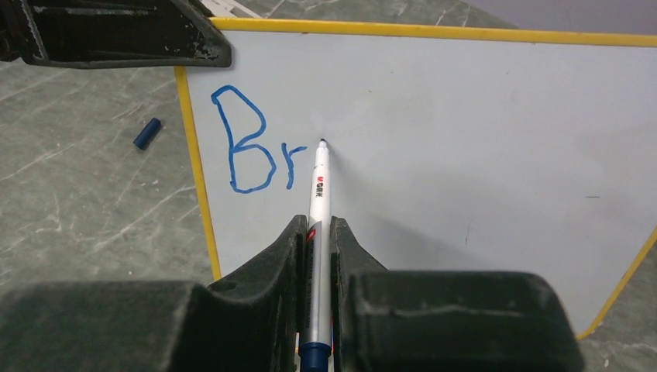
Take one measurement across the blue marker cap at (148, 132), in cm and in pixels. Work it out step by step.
True size ≈ 4.0 cm
Edges: (138, 146), (158, 120)
Size in the image = sqrt((158 - 138)^2 + (146 - 120)^2) = 33 px
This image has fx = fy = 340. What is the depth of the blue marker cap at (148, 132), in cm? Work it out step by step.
Depth = focal length * true size / size in the image = 340 * 4.0 / 33 = 41.2 cm
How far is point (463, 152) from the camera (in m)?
0.221
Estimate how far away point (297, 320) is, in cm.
10.6
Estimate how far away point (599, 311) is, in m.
0.309
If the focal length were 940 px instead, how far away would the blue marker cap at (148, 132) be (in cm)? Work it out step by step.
Depth = focal length * true size / size in the image = 940 * 4.0 / 33 = 113.9 cm
